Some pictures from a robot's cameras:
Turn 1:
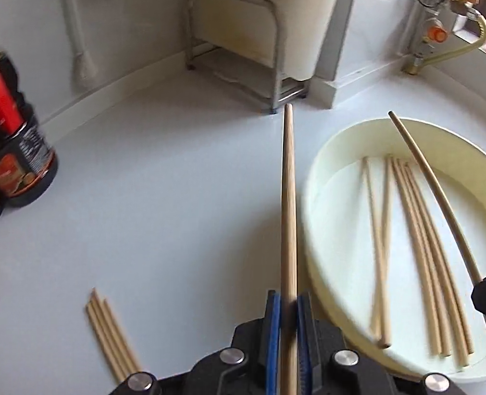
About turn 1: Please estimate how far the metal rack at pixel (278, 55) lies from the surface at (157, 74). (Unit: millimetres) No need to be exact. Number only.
242
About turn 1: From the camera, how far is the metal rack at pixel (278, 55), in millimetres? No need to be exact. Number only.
347
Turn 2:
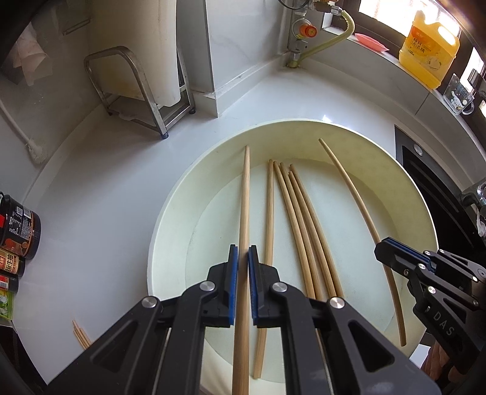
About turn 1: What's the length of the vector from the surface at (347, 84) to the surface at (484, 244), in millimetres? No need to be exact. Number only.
313
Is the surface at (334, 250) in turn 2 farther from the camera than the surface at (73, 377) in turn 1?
no
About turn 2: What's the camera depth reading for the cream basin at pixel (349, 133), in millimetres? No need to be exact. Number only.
176
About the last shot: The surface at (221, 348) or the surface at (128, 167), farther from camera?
surface at (128, 167)
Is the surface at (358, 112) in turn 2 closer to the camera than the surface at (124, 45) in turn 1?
yes
